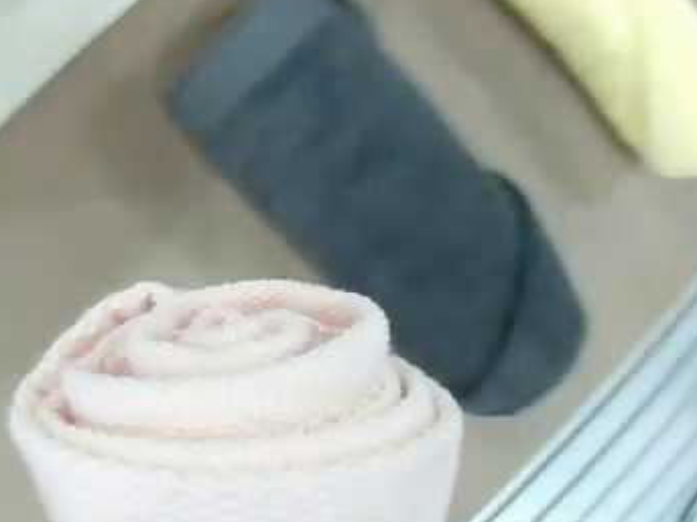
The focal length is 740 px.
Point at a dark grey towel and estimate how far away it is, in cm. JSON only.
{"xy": [291, 102], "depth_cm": 28.0}
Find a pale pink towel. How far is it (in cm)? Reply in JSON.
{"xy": [238, 458], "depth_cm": 9.1}
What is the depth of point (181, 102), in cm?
29.6
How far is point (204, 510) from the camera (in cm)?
9.0
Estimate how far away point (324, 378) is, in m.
0.097
